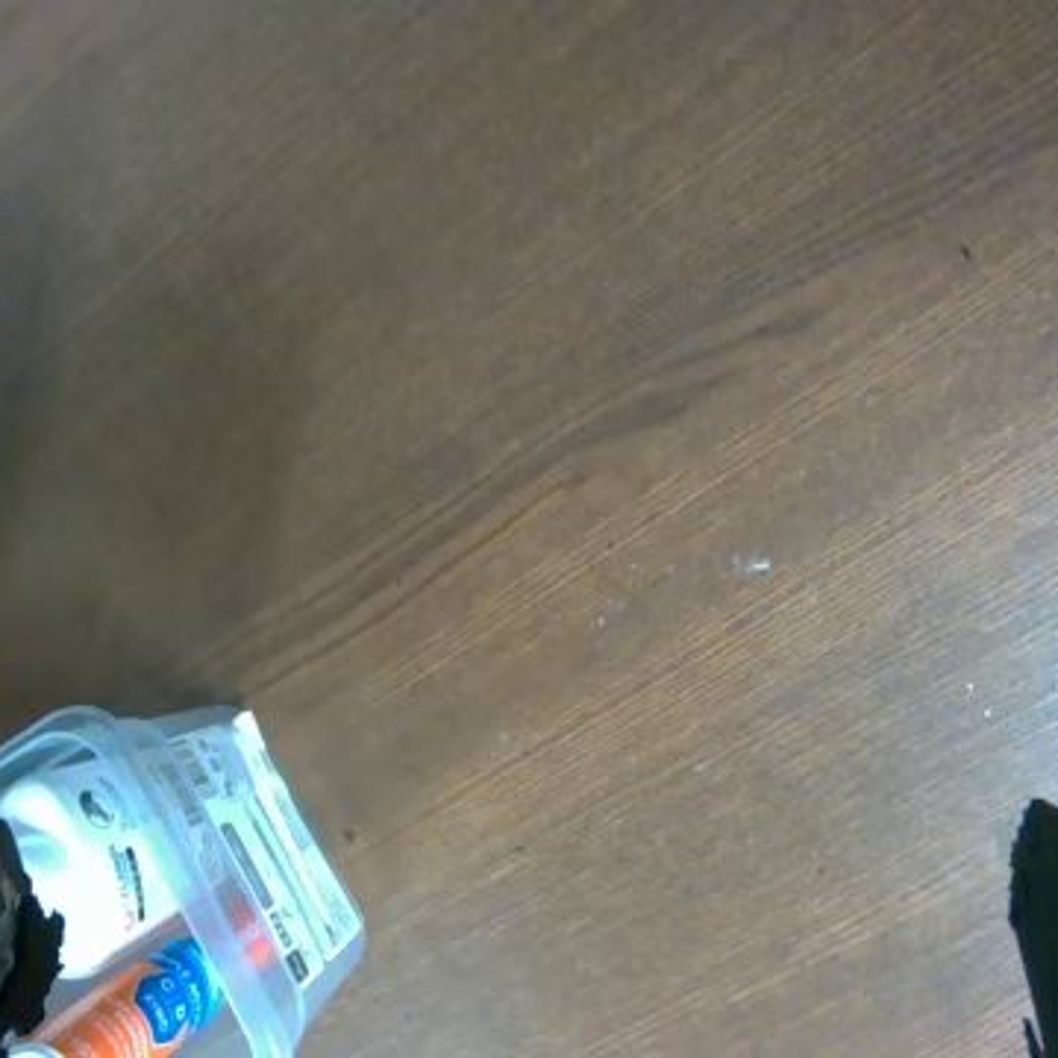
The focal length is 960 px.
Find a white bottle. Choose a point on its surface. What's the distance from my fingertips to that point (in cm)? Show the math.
Where the fingertips would meet: at (480, 875), depth ≈ 9.5 cm
White bottle: at (89, 862), depth ≈ 28.7 cm
Forward = object depth − fingertip depth = 28.7 − 9.5 = 19.2 cm
Right of the fingertips ≈ -11.9 cm
Down from the fingertips ≈ 6.7 cm
Total distance = √(forward² + right² + down²) = √(19.2² + (-11.9)² + 6.7²) = 23.6 cm
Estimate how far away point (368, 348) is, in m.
0.370
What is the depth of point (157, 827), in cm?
28.1
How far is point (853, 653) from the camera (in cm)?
32.2
